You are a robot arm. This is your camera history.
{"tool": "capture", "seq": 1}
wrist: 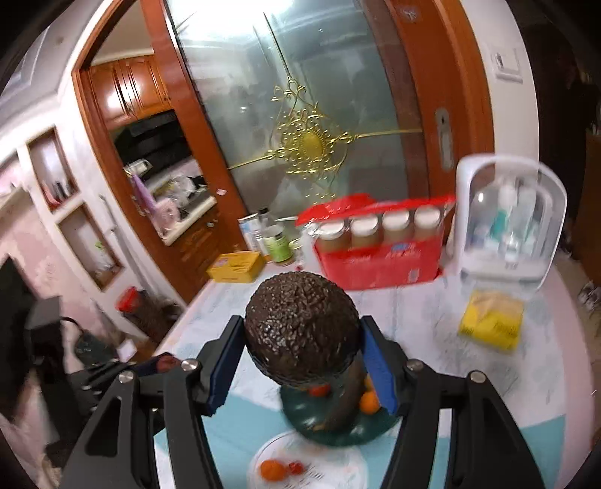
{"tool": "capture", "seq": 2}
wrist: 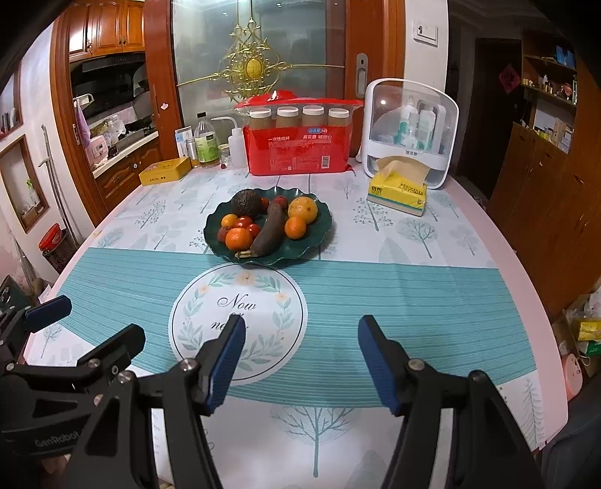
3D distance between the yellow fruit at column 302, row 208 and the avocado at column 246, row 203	106 mm
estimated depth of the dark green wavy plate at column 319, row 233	395 mm
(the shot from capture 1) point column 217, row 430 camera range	348 mm
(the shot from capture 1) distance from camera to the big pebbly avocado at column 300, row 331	93 mm
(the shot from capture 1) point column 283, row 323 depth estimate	95 mm
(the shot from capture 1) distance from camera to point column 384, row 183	584 mm
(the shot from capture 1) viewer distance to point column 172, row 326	1457 mm
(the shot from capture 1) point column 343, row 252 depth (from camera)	466 mm
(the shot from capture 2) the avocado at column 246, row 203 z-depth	409 mm
